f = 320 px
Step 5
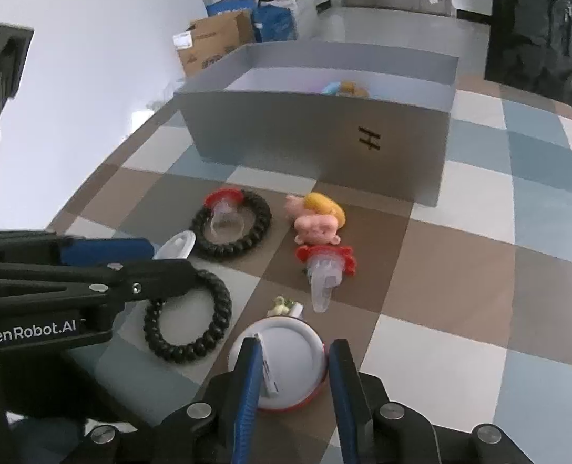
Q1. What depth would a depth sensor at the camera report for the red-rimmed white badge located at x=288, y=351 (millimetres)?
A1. approximately 122mm

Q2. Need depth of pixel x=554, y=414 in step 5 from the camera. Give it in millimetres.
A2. approximately 87mm

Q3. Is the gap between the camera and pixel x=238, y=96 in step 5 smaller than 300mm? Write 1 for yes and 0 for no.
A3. 1

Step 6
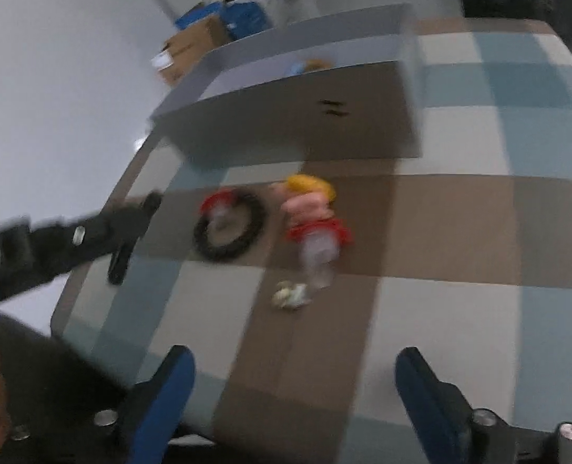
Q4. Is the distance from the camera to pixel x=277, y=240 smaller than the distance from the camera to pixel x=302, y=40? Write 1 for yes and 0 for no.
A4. 1

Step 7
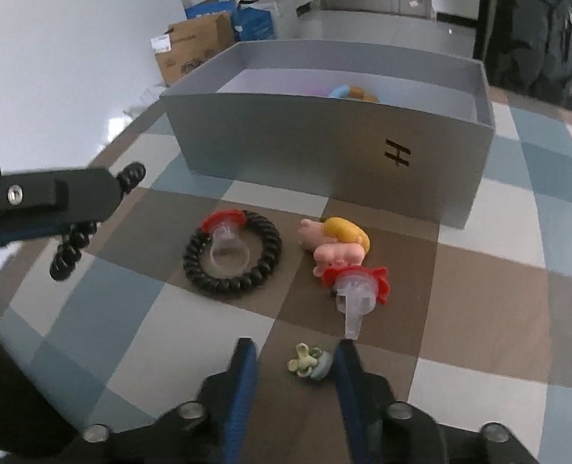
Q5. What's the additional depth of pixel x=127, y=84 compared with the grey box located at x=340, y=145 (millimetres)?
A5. approximately 838mm

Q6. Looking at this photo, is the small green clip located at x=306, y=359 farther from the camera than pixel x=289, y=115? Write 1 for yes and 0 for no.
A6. 0

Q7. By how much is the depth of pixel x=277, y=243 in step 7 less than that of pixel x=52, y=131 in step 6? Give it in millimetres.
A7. 649mm

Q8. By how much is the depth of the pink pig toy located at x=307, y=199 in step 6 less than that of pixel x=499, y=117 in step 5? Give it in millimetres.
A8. 61mm

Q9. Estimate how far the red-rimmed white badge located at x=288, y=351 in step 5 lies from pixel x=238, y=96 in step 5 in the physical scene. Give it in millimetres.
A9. approximately 146mm

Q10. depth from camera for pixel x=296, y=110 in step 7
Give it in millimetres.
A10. approximately 147mm

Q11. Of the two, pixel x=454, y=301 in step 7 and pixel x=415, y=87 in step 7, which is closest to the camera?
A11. pixel x=454, y=301 in step 7

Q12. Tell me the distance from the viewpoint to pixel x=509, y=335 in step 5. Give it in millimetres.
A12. approximately 118mm

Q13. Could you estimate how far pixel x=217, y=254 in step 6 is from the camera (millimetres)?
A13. approximately 189mm

